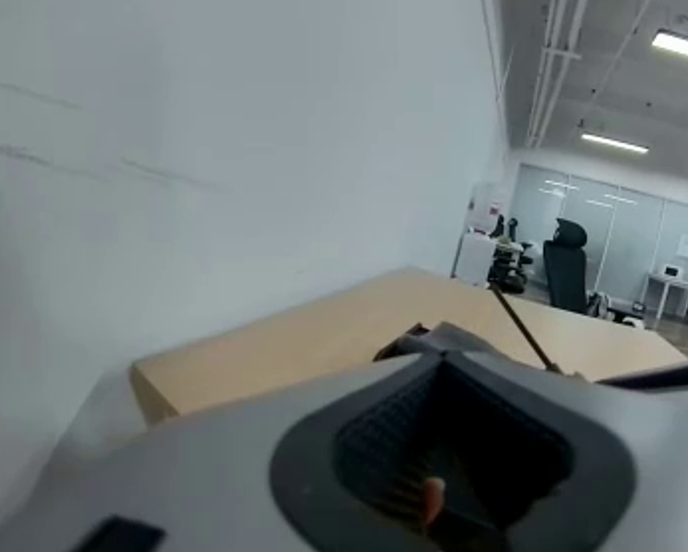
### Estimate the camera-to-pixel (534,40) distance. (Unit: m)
approx. 2.03 m

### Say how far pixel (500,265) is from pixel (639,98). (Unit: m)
approx. 3.27 m

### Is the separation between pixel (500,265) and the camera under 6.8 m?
yes

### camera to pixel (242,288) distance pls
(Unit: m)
approx. 0.50 m

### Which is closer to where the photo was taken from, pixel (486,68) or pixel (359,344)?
pixel (359,344)

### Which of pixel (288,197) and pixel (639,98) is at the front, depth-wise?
pixel (288,197)

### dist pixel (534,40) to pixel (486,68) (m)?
approx. 1.69 m

